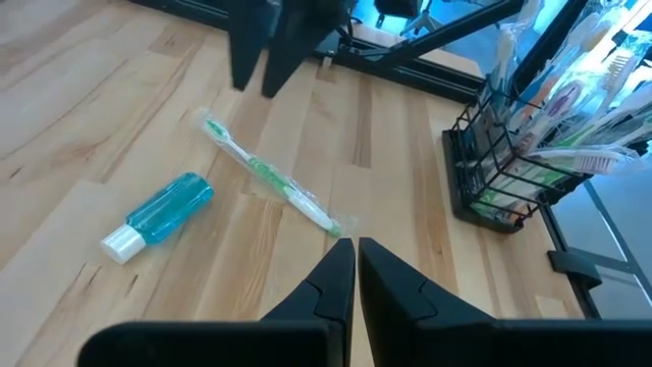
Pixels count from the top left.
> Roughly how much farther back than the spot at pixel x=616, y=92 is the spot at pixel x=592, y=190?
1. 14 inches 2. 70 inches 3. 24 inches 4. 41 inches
2. 70 inches
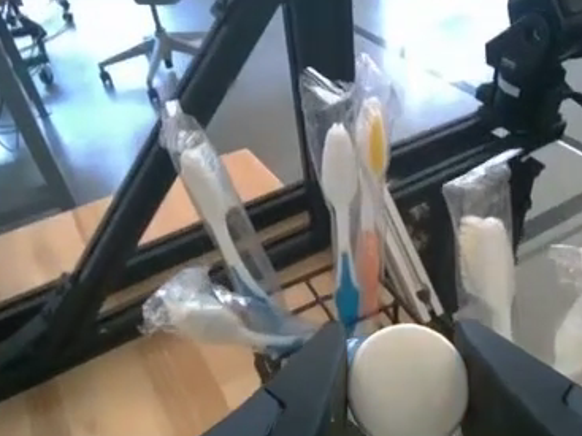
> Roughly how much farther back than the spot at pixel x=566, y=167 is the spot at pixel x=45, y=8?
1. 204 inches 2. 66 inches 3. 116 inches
2. 66 inches
